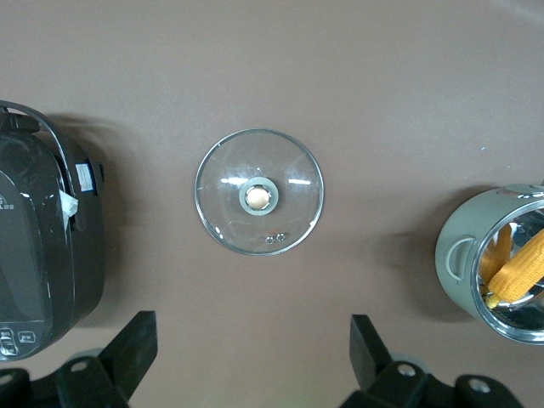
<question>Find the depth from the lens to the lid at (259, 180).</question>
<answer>58.6 centimeters</answer>
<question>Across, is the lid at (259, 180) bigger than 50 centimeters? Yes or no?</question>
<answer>No</answer>
